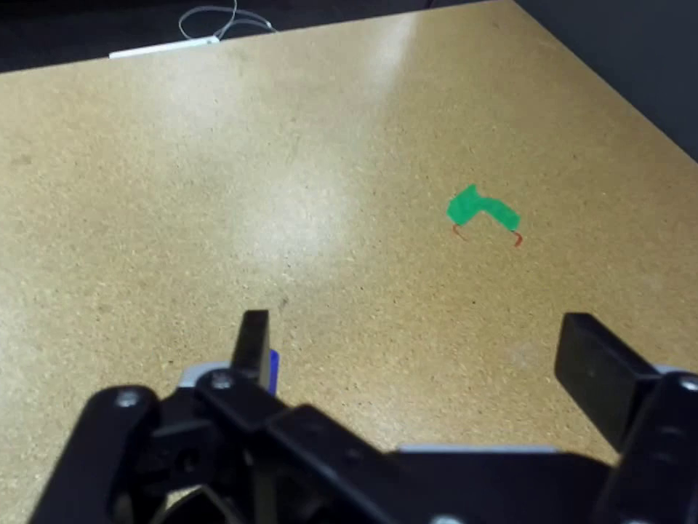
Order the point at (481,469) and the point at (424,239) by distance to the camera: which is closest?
That's the point at (481,469).
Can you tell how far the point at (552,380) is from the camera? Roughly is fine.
Roughly 442 mm.
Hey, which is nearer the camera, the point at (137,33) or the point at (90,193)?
Looks like the point at (90,193).
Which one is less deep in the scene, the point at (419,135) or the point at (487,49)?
The point at (419,135) is nearer the lens.
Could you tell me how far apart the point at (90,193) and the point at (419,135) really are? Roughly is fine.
It comes to 332 mm.
